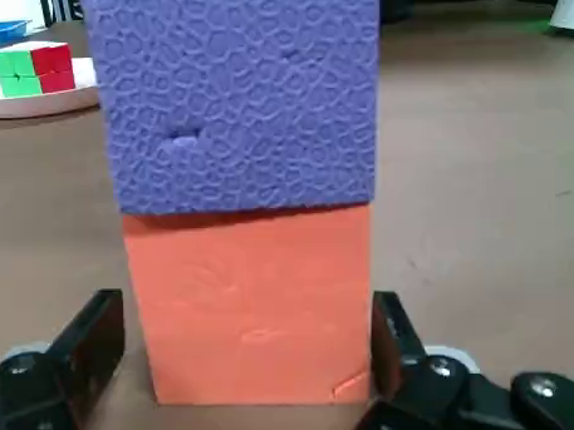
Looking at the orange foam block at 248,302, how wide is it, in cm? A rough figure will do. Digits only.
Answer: 6
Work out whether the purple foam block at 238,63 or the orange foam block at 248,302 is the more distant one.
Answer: orange foam block
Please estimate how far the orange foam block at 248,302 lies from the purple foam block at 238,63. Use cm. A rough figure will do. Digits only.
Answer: 6
